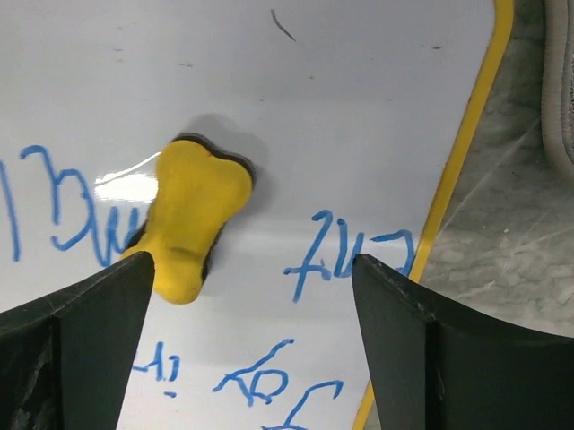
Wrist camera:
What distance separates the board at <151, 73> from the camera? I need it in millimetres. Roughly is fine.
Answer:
The photo places the board at <151, 73> at a depth of 148 mm.
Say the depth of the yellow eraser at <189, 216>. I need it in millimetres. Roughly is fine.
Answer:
The z-distance from the camera to the yellow eraser at <189, 216> is 162 mm.
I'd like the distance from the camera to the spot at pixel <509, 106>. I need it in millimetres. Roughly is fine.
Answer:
The spot at pixel <509, 106> lies at roughly 156 mm from the camera.
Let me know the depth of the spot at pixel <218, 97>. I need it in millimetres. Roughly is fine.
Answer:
The z-distance from the camera to the spot at pixel <218, 97> is 152 mm.
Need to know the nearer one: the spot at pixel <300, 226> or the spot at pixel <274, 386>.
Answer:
Out of the spot at pixel <300, 226> and the spot at pixel <274, 386>, closest to the camera is the spot at pixel <300, 226>.
